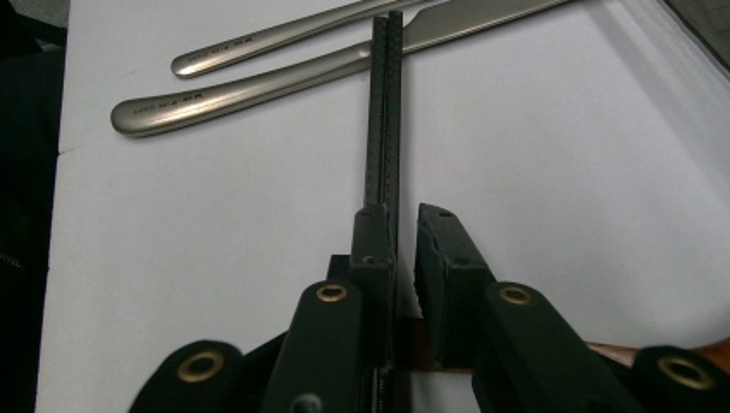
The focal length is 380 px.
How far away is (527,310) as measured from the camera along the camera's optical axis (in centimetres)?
6.3

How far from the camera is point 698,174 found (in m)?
0.13

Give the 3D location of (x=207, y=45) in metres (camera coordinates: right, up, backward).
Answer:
(-0.073, 0.075, -0.174)

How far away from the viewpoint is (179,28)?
180mm

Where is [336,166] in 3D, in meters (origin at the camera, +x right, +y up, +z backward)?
(-0.011, 0.015, -0.142)

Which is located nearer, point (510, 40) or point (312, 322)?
point (312, 322)

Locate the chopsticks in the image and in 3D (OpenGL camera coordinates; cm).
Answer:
(384, 129), at (0.7, 2.8, -13.7)

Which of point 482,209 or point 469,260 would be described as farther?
point 482,209

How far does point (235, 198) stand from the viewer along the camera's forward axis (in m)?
0.14

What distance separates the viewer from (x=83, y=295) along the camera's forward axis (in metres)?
0.13

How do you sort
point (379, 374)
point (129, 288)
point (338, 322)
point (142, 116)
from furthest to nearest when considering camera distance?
1. point (142, 116)
2. point (129, 288)
3. point (379, 374)
4. point (338, 322)

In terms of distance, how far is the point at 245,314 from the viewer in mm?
122

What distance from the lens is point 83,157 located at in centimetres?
15.3

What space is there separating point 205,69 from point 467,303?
15.2cm

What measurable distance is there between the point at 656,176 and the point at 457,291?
0.350 ft

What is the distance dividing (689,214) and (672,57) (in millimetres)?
70

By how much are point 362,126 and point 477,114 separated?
4.5 cm

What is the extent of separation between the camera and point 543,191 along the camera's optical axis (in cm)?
13.1
